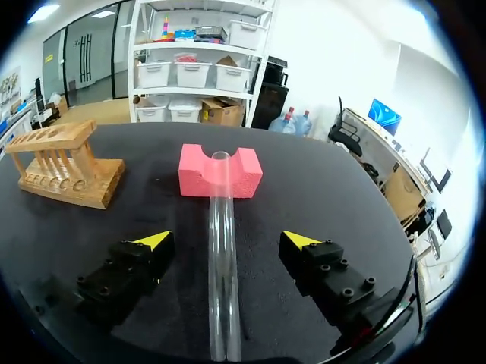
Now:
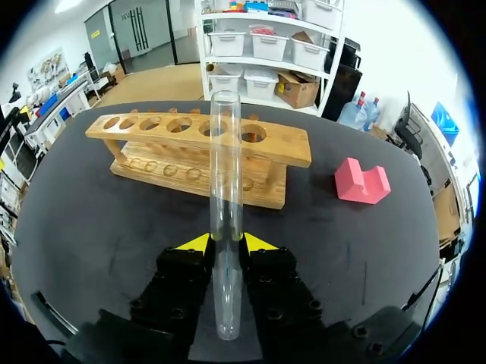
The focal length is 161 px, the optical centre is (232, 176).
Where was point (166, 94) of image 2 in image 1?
hidden
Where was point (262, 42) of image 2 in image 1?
[185, 70]
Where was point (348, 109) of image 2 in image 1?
[275, 125]
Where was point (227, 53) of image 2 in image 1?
[153, 84]
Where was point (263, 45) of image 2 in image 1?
[186, 73]
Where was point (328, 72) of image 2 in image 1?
[251, 92]
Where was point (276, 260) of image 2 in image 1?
on the gripper
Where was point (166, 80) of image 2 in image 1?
[103, 115]
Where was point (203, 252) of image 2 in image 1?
on the gripper
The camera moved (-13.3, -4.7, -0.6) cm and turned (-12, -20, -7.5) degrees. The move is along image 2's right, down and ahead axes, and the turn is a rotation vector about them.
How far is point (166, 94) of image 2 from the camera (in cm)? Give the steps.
In image 1: hidden, so can't triangulate
Estimated depth ≈ 180.6 cm
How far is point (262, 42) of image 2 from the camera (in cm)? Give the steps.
In image 1: (185, 70)
Lens distortion: too large to triangulate
Estimated depth ≈ 87.8 cm
